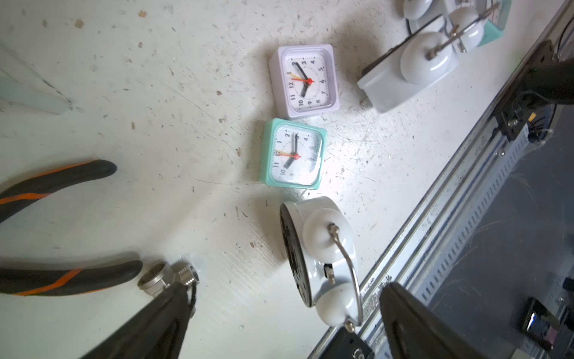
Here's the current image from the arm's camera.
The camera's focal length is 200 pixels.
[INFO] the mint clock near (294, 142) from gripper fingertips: 0.128 meters
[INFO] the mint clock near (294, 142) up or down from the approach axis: up
